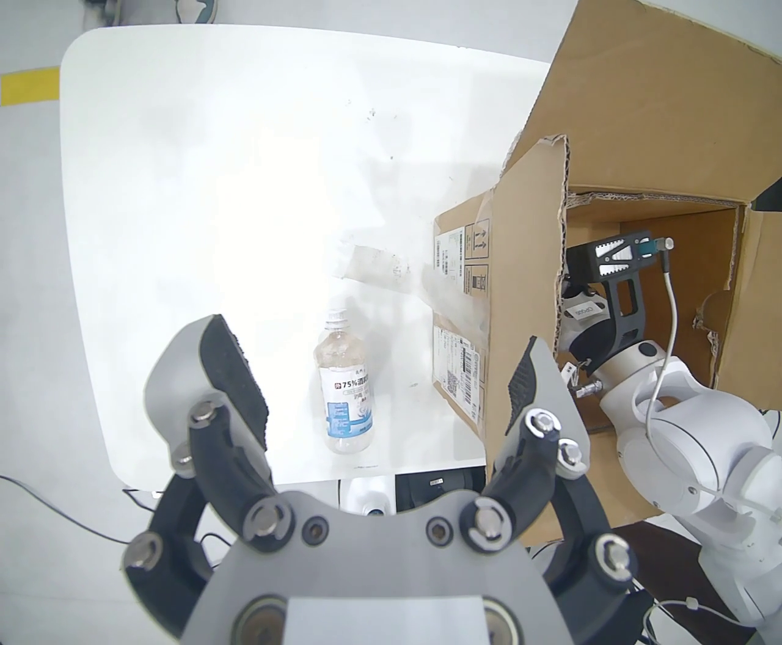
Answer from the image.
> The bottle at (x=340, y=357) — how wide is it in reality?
5.7cm
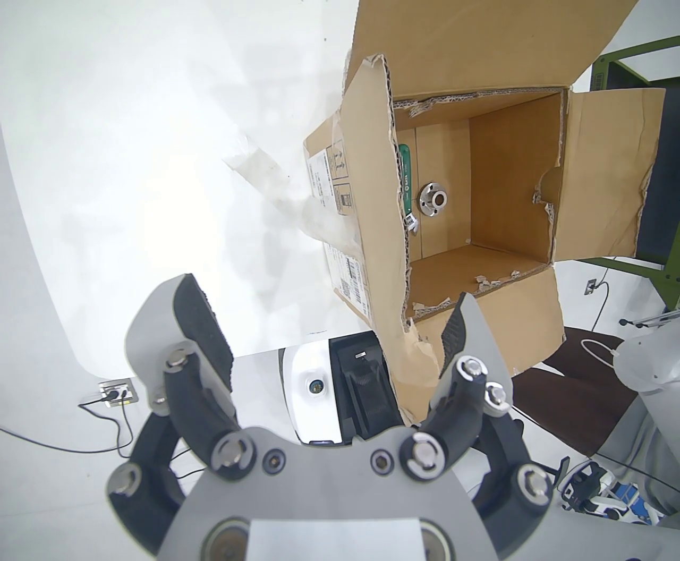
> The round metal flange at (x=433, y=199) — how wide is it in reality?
5.0cm
